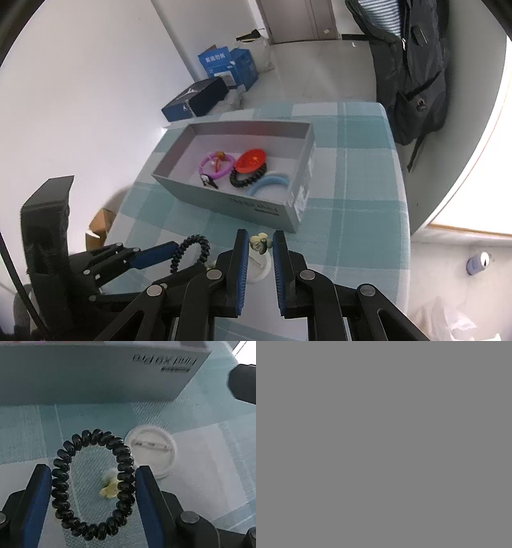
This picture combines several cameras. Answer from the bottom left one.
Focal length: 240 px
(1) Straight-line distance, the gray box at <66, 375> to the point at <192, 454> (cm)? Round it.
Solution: around 11 cm
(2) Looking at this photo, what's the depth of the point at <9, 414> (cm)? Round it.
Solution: around 16 cm
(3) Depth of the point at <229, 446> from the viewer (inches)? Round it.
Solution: around 8 in
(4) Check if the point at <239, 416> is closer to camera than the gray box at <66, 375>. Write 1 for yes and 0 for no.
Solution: 0
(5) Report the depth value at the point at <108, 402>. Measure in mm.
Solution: around 182 mm
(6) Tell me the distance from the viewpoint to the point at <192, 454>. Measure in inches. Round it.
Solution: around 7 in
